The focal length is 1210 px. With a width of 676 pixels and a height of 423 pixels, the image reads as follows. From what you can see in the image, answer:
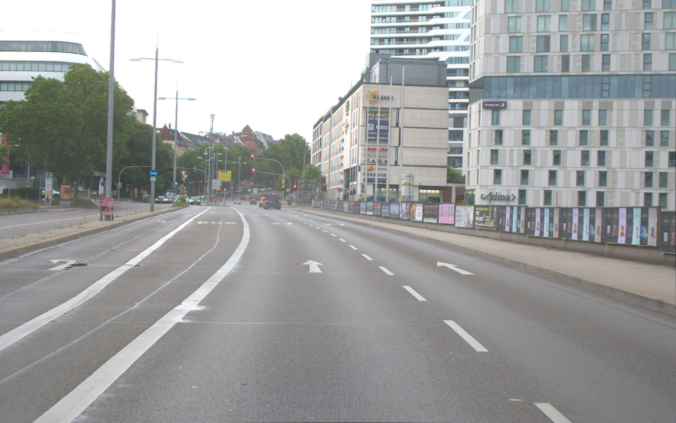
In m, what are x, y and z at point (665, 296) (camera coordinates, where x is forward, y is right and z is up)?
(18.78, 5.14, -1.38)

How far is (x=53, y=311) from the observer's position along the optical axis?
16504mm

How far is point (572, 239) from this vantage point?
34.0 meters

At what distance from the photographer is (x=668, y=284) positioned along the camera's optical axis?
71.4 feet

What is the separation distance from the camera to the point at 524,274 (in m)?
26.9

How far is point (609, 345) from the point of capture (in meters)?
13.4

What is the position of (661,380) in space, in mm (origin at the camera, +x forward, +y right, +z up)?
(10757, 2899, -1532)

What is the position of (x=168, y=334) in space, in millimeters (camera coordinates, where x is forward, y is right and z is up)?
(13802, -1910, -1442)

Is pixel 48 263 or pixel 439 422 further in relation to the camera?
pixel 48 263

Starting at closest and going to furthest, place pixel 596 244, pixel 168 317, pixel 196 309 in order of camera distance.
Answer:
pixel 168 317, pixel 196 309, pixel 596 244

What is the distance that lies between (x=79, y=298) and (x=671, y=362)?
981 cm

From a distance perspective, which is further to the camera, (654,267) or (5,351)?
(654,267)

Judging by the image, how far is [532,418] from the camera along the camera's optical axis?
8.80m

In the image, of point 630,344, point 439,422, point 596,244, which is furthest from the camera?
point 596,244

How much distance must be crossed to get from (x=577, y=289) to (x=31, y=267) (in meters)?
12.0

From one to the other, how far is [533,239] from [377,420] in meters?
30.7

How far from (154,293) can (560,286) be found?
8.09 m

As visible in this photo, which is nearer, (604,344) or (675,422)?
(675,422)

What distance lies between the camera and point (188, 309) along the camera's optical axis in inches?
677

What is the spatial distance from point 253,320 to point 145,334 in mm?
2151

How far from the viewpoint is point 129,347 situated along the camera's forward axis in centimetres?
1269

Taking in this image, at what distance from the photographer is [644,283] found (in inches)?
867

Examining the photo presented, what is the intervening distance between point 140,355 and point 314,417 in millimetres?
3637
